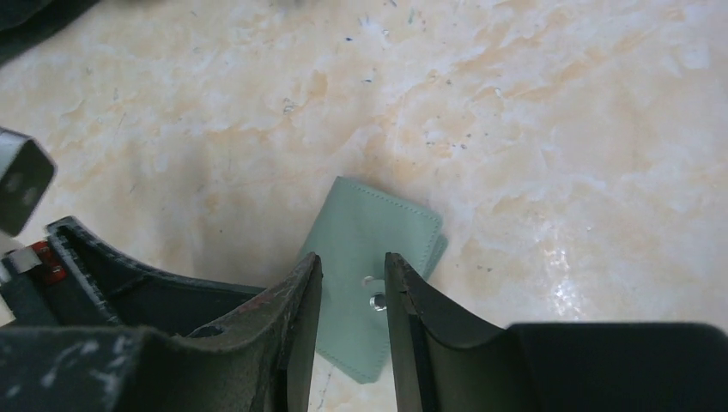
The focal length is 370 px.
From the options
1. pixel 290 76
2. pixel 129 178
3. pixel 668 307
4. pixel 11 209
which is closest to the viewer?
pixel 11 209

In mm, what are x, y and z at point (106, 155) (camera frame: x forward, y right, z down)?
(295, -208, -42)

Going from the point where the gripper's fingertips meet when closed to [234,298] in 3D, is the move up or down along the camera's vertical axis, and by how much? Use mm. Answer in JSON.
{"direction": "down", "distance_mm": 26}

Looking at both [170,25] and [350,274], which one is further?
[170,25]

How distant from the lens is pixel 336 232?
0.229 meters

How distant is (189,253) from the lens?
0.268 meters

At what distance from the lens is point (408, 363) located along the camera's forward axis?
0.081m

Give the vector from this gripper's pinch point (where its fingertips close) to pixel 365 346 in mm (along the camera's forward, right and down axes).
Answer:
(70, 4, 61)

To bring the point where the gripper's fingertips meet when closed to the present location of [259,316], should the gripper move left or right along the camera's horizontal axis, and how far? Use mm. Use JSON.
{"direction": "left", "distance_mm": 20}

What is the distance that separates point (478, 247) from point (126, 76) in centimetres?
30.3

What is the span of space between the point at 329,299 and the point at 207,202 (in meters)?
0.118

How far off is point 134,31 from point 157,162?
0.383 ft

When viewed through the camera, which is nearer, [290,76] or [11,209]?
[11,209]

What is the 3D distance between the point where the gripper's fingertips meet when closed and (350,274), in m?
0.078

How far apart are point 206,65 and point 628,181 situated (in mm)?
294

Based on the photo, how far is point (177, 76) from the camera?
287 millimetres

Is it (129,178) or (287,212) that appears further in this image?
(129,178)

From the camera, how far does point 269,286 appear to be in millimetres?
250

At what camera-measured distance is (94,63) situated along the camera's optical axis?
309 millimetres

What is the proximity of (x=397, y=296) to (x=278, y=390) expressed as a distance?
0.140 ft

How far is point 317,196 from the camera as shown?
0.249m

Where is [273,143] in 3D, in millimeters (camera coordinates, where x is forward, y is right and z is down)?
(261, -64, -45)

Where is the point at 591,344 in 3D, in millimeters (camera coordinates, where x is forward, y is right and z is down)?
(33, 20, 12)

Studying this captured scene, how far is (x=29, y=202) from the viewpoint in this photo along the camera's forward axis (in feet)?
0.617

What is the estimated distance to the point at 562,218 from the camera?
21.2 centimetres

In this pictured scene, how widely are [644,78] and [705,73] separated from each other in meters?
0.029

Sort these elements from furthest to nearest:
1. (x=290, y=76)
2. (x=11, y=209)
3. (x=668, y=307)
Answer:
(x=290, y=76), (x=668, y=307), (x=11, y=209)
